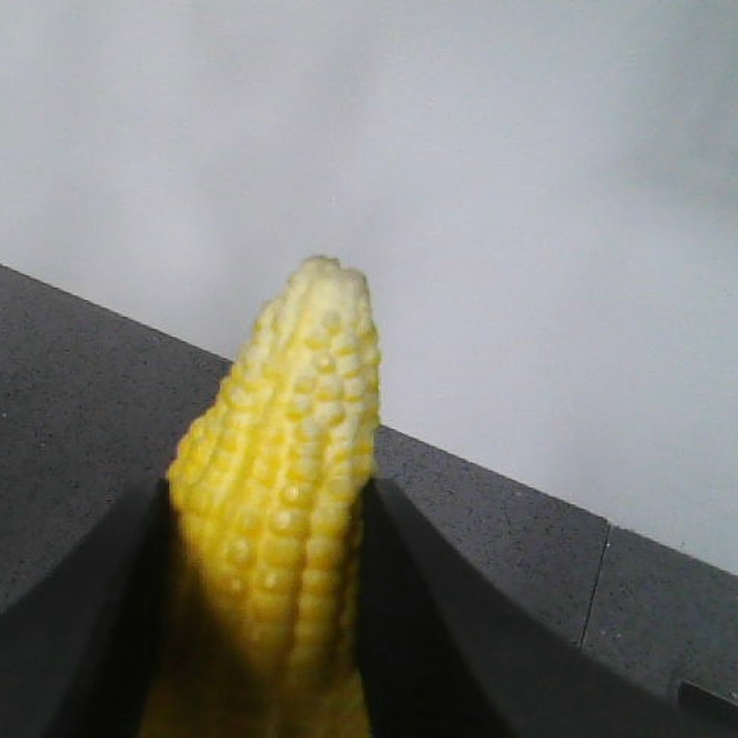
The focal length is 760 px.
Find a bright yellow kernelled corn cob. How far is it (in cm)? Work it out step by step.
Pixel: (271, 469)
Edge pixels: (170, 495), (358, 501)
Size in pixels = √((358 − 170)² + (501 − 495)²) = 188 px
Real size ≈ 2.7 cm
Depth = focal length × real size / size in pixels = 760 × 2.7 / 188 = 10.9 cm
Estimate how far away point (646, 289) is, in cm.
41.5
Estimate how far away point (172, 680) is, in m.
0.10
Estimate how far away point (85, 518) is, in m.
0.51
